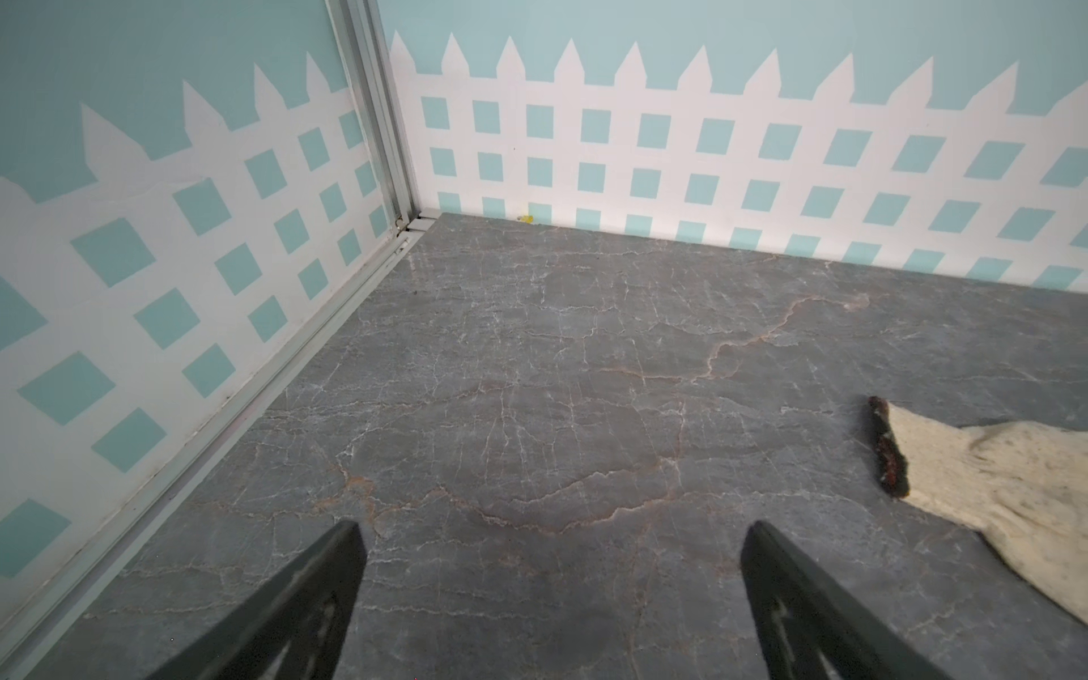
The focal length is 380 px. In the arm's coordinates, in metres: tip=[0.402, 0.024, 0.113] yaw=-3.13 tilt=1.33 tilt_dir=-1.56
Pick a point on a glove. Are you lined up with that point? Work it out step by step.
Glove: at (1001, 471)
Where the gripper would land if lowered straight down: (544, 656)
Error right in the image: about 0.256 m
Error up in the image: about 0.072 m
Image right, in the arm's axes = (cos(yaw), sin(yaw)) = (cos(-3.13), sin(-3.13)) = (-1.000, -0.012)
Image up, in the arm's axes = (-sin(yaw), cos(yaw)) = (0.012, -1.000)
Move = error right * image right + error up * image up = 0.256 * (-1.000, -0.012) + 0.072 * (0.012, -1.000) = (-0.255, -0.075) m
Goal = tip + move = (0.402, 0.024) + (-0.255, -0.075) = (0.147, -0.051) m
Distance to move = sqrt((-0.255)^2 + (-0.075)^2) = 0.266 m
Lined up (within 0.02 m)? 0.266 >= 0.02, so no
